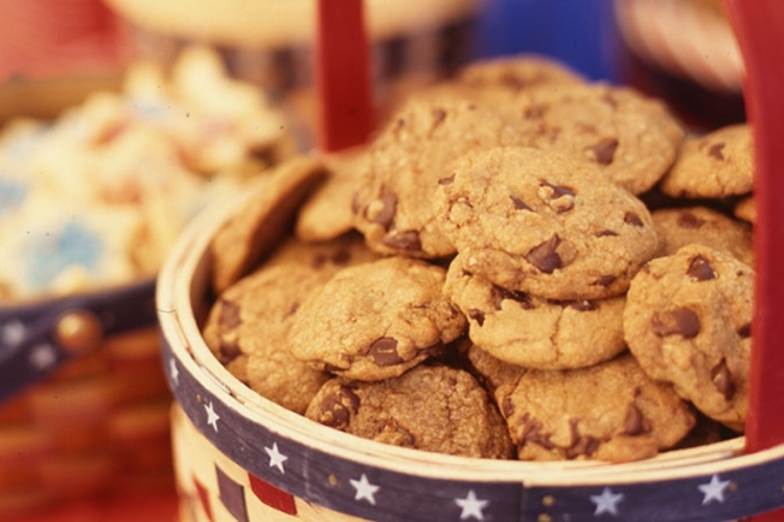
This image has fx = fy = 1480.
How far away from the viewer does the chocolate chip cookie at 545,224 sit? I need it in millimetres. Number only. 458
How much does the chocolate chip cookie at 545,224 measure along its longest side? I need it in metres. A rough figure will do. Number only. 0.07
